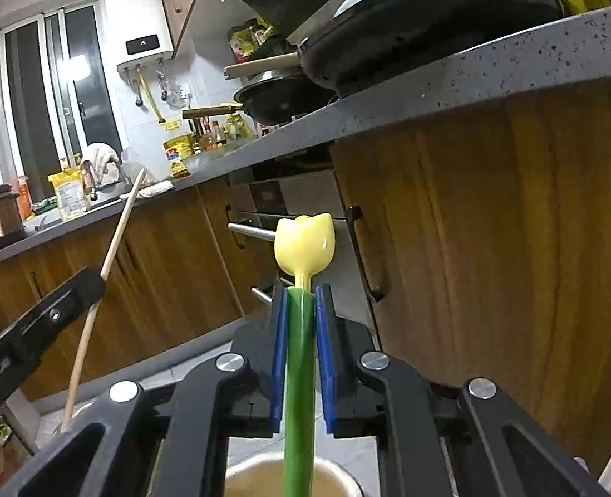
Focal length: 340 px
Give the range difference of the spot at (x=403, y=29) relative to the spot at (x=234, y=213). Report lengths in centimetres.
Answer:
-78.6 centimetres.
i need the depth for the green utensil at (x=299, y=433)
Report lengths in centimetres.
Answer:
10.6 centimetres.
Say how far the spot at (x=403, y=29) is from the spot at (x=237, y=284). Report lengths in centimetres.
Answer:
137.2 centimetres.
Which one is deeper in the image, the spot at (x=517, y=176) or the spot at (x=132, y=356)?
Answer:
The spot at (x=132, y=356).
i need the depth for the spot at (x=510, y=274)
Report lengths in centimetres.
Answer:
29.3 centimetres.
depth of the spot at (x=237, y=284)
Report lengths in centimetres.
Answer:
151.3 centimetres.
